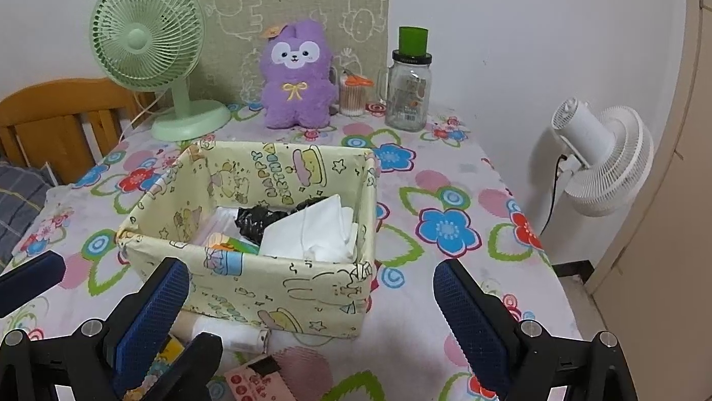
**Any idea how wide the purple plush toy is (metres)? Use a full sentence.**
Measured across, the purple plush toy comes to 0.121 m.

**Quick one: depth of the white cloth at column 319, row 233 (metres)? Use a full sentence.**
The depth at the white cloth at column 319, row 233 is 0.227 m.

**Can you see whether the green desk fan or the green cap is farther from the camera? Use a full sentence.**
Given the green desk fan and the green cap, the farther one from the lens is the green cap.

